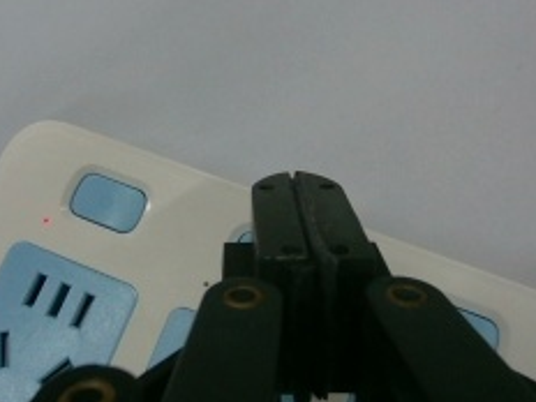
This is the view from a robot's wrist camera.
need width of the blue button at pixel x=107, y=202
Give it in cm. 1.2 centimetres or so.
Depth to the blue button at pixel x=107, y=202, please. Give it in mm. 122 millimetres from the camera.
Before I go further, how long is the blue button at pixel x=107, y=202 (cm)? close to 1.9 centimetres
